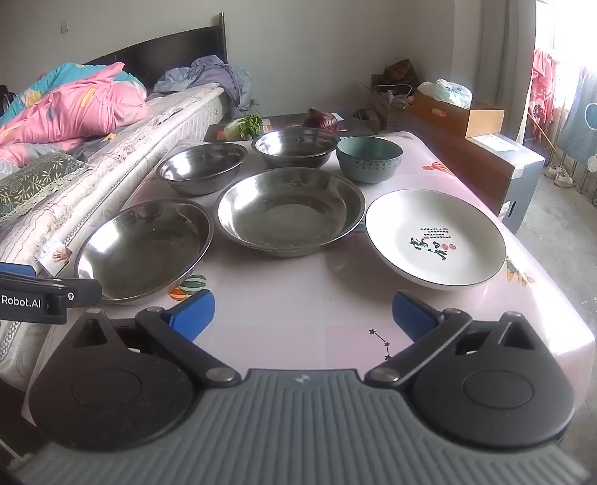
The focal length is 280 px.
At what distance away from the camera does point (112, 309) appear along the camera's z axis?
257 millimetres

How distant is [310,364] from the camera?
223 mm

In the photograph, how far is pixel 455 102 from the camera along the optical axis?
878mm

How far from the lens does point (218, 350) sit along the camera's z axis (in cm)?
23.4

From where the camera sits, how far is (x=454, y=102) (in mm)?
878

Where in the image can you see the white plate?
(434, 238)

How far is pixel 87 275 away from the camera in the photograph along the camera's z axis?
28.1 centimetres
